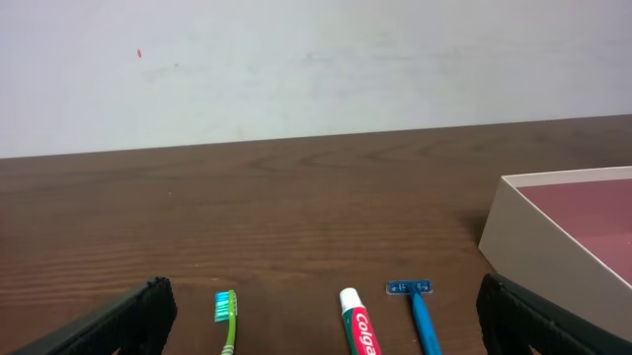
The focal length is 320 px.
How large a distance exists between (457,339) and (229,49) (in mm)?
493

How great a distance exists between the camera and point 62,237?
378 mm

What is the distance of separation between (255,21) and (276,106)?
14.0 cm

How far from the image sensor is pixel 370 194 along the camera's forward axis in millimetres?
444

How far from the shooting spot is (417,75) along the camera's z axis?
0.574 m

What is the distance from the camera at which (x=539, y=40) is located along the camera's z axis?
22.48 inches

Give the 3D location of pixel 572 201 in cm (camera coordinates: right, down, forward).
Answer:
(26.3, 2.5, 32.9)

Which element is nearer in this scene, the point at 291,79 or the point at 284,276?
the point at 284,276

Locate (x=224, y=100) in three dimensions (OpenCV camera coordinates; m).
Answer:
(-0.162, -0.134, 0.550)

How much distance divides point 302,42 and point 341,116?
14.7 centimetres

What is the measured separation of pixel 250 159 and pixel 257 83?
13.0 centimetres

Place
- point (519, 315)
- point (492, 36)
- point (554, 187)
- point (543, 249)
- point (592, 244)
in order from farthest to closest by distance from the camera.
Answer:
point (492, 36), point (592, 244), point (554, 187), point (543, 249), point (519, 315)

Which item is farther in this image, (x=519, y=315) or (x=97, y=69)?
(x=97, y=69)

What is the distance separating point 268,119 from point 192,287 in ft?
1.126

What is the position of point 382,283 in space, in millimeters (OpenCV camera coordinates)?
(62, 103, 313)

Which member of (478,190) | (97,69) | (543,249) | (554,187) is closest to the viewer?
(543,249)

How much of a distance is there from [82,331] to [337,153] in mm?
497

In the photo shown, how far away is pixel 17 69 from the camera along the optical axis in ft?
1.597

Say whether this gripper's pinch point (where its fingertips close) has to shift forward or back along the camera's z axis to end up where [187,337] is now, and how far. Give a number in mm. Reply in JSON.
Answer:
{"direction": "forward", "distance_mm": 172}

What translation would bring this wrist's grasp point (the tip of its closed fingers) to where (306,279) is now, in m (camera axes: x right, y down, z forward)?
(-0.011, 0.068, 0.224)

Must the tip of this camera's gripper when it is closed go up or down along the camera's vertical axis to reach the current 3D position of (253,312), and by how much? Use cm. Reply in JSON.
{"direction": "down", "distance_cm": 8.7}

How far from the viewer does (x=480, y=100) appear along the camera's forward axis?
617 millimetres

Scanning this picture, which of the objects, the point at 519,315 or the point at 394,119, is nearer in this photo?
the point at 519,315

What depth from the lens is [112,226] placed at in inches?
15.54

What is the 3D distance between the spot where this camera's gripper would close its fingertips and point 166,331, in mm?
44

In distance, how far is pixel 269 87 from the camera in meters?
0.549

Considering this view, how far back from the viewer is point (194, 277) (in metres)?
0.323
